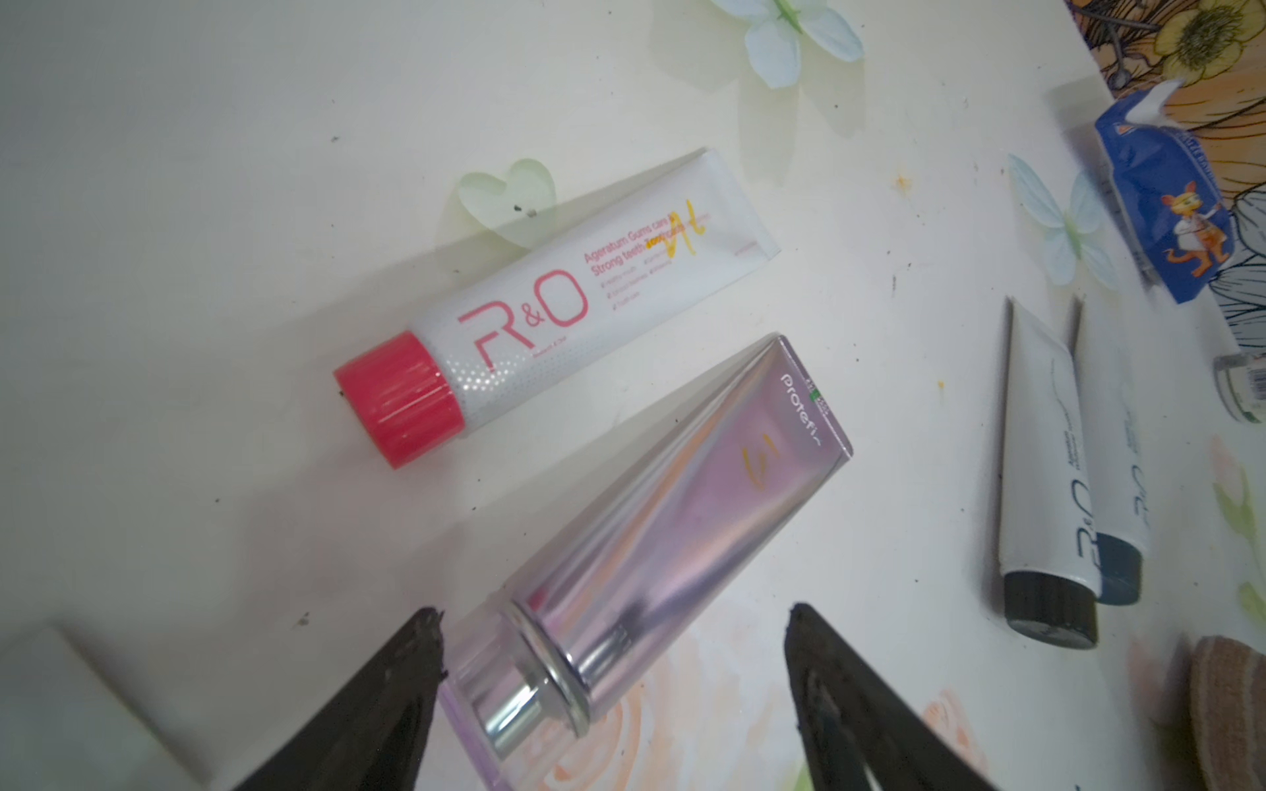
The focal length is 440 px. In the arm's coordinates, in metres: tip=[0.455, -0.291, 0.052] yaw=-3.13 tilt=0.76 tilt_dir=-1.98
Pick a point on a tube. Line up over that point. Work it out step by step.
Tube: at (622, 619)
Spot straight below the gripper: (589, 606)
Offset right in the image ~ 0.009 m
Offset up in the image ~ -0.004 m
Image right, in the arm's axes = (cos(yaw), sin(yaw)) = (cos(-3.13), sin(-3.13)) = (-1.000, -0.012)
Image up, in the arm's axes = (-sin(yaw), cos(yaw)) = (0.012, -1.000)
Move = offset right * image right + offset up * image up = 0.009 * (-1.000, -0.012) + (-0.004) * (0.012, -1.000) = (-0.009, 0.004) m
Goal = tip + move = (0.455, -0.291) + (-0.009, 0.004) = (0.446, -0.287) m
Distance to move = sqrt((-0.009)**2 + 0.004**2) = 0.010 m
Already lined up (within 0.02 m)? 0.010 < 0.02, so yes
